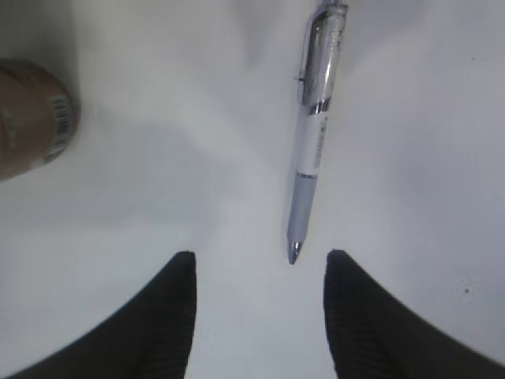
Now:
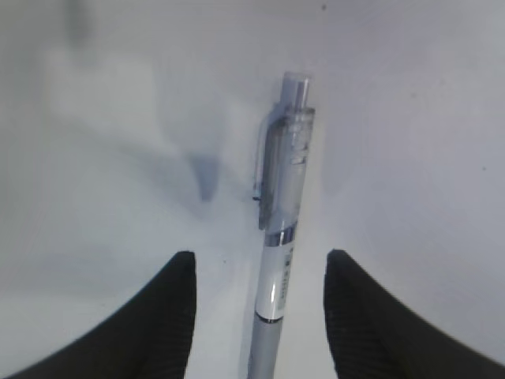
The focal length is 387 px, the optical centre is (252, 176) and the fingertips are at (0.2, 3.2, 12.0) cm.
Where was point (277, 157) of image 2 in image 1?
[319, 42]
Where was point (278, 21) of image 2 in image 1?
out of view
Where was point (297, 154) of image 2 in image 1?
[333, 38]
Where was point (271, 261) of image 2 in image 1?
[309, 127]
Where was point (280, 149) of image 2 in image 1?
[321, 35]
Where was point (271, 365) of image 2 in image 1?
[306, 213]
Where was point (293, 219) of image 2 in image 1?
[328, 94]
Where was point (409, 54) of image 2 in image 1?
out of view
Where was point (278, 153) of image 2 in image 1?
[319, 39]
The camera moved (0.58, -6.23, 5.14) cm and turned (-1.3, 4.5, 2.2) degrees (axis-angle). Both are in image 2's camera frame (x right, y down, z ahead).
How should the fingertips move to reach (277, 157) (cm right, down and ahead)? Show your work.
Match in image 1: (319, 42)
Lens distortion: small
Corrected for the turn = (319, 42) rotated by (1.3, -4.5, -2.2) degrees = (283, 32)
Disparity in y = 32 − 157 = -125 px
Pixels from centre = 32 − 176 = -144 px
Depth = (focal length × move down − pixels from centre × move ahead) / disparity = (387 × (-6.23) − (-144) × 5.14) / (-125) = (-2411.01 − (-740.16)) / (-125) = -1670.85 / (-125) = 13.4 cm
Right of the camera = (x − centre x) × depth / focal length = (277 − 252) × 13.4 / 387 = 0.9 cm
Down from the camera = (y − centre y) × depth / focal length = (157 − 176) × 13.4 / 387 = -0.7 cm
Offset = (right, down, depth) − fingertips = (0.9, -0.7, 13.4) − (0.2, 3.2, 12.0) = (0.7, -3.9, 1.4) cm
Would closing now pinch that exact spot? no
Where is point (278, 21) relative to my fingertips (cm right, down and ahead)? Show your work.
Match in image 1: out of view, so can't triangulate
Depth by eye ≈ 12.9 cm
Right of the camera = (x − centre x) × depth / focal length = (278 − 252) × 12.9 / 387 = 0.9 cm
Down from the camera = (y − centre y) × depth / focal length = (21 − 176) × 12.9 / 387 = -5.2 cm
Offset = (right, down, depth) − fingertips = (0.9, -5.2, 12.9) − (0.2, 3.2, 12.0) = (0.7, -8.4, 0.9) cm
Would closing now pinch that exact spot? no
